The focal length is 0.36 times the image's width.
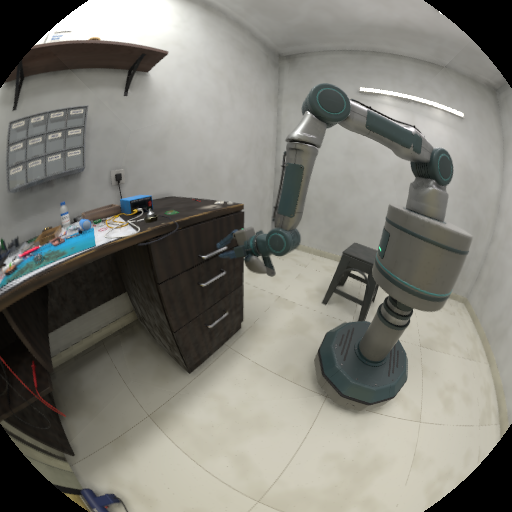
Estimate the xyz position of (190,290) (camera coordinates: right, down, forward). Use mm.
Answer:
(-239, 126, 636)

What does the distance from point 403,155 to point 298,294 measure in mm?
1254

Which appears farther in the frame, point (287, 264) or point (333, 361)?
point (287, 264)

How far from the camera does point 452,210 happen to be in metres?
1.038

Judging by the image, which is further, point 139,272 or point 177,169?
point 177,169

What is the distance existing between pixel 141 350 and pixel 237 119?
189.3cm

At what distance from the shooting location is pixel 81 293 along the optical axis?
2.226 ft

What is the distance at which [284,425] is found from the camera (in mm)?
553

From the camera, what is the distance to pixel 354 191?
5.376 feet

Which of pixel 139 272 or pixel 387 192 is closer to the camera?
pixel 139 272

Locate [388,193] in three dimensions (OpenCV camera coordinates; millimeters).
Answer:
(1321, -623, 1434)

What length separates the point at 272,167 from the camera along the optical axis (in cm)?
200.1

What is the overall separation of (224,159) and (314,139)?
122.1cm

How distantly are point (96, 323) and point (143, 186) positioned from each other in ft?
2.974

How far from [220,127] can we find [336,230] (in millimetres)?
1557

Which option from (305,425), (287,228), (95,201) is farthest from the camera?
(95,201)

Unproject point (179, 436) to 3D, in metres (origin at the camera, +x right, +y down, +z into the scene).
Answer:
(-0.322, 0.760, 0.459)

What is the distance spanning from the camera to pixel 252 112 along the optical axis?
4.652 feet

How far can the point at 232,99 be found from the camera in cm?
116.9

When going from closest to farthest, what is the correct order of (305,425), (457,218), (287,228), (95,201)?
(287,228) → (305,425) → (95,201) → (457,218)

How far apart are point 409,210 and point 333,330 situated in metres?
0.710

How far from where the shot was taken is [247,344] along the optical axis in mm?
990

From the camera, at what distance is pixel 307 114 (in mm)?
329
